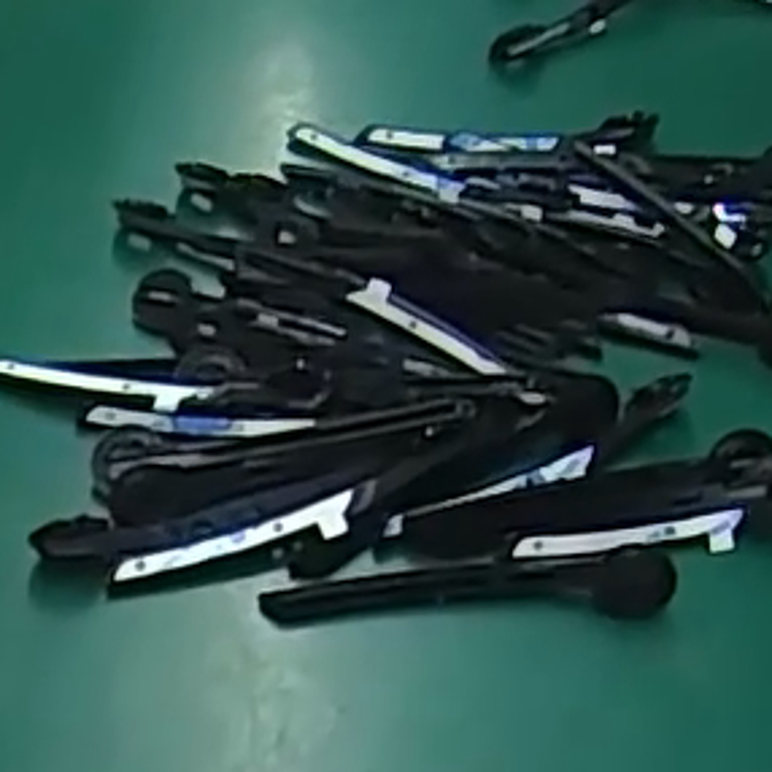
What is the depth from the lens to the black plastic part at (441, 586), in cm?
27.9
